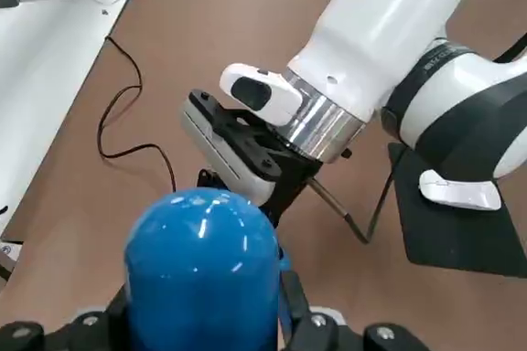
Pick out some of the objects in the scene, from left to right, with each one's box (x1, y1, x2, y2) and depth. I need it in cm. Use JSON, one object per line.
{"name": "black mouse pad", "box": [393, 150, 527, 278], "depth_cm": 47.8}
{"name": "white computer mouse", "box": [419, 170, 501, 210], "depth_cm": 50.2}

